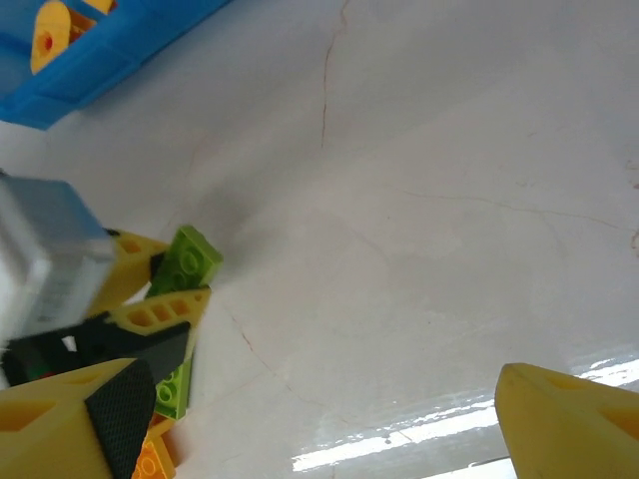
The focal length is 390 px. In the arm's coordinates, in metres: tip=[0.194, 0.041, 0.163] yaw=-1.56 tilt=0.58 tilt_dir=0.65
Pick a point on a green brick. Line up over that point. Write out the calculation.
Green brick: at (192, 261)
Where the gripper would land: (413, 293)
Gap right in the picture ≈ -0.115 m
Gap up in the picture ≈ 0.019 m
Picture right, in the arm's axes = (cos(yaw), sin(yaw)) = (cos(-1.56), sin(-1.56)) = (0.011, -1.000)
Picture up, in the arm's axes = (-sin(yaw), cos(yaw)) = (1.000, 0.011)
Move = gap right · picture right + gap up · picture up = -0.115 · (0.011, -1.000) + 0.019 · (1.000, 0.011) = (0.018, 0.115) m
New position = tip + move = (0.194, 0.041) + (0.018, 0.115) = (0.212, 0.156) m
Distance to move = √(0.018² + 0.115²) = 0.116 m
Lined up to begin with (within 0.02 m)? 0.116 ≥ 0.02, so no
